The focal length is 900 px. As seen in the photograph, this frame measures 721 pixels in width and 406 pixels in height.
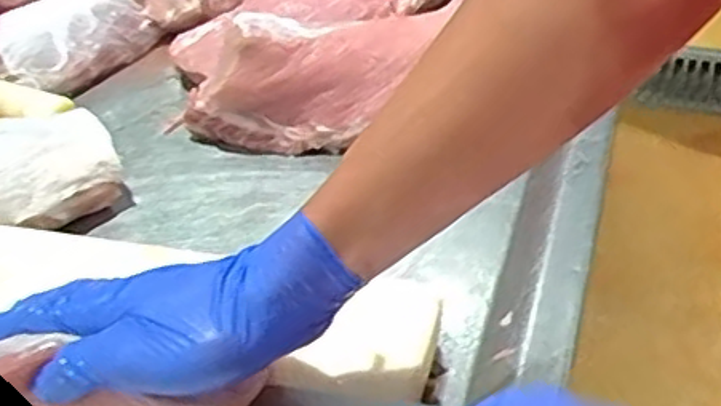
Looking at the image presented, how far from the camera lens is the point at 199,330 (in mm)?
358

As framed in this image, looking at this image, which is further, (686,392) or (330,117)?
(686,392)

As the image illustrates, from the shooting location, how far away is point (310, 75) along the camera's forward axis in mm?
636

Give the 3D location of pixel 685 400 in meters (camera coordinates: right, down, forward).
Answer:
(0.512, 0.312, 1.441)

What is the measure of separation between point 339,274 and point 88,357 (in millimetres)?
114

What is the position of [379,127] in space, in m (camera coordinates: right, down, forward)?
(0.007, -0.030, 0.352)

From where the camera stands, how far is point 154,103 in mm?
732

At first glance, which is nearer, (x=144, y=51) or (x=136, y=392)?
(x=136, y=392)

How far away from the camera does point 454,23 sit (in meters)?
0.356

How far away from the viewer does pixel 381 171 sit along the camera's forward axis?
349 mm

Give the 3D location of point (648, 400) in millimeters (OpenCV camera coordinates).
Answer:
(456, 314, 1444)

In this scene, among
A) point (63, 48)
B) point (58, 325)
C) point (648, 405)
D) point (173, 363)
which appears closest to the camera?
point (173, 363)

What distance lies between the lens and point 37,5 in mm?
769

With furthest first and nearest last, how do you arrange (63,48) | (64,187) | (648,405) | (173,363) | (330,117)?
(648,405) > (63,48) > (330,117) > (64,187) > (173,363)

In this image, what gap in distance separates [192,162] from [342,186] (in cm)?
33.2

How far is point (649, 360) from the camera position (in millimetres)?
1485

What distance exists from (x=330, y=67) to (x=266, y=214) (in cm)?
11.7

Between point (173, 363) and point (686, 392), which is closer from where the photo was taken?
point (173, 363)

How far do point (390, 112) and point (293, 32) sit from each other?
1.003ft

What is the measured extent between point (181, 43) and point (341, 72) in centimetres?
17.1

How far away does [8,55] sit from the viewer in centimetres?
71.6

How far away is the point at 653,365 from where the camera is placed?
1481 millimetres

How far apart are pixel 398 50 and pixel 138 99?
232 mm
